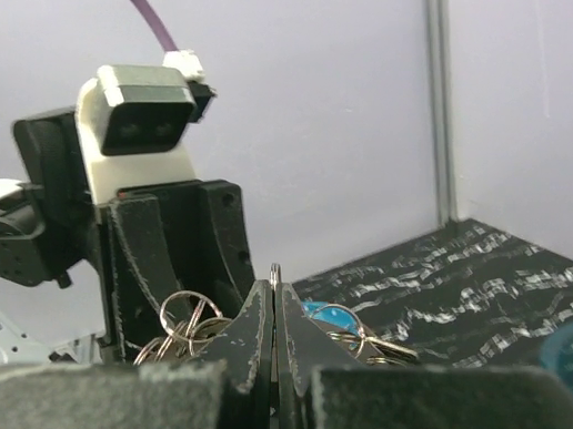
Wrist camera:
estimated 3D distance, point 183,298 to point 493,108 = 0.745 m.
range to point 493,108 = 0.779 m.
depth order point 118,202 vs point 304,366 - farther = Point 118,202.
viewer distance to point 177,29 = 0.688 m.
further back: point 220,100 or point 183,298 = Point 220,100.
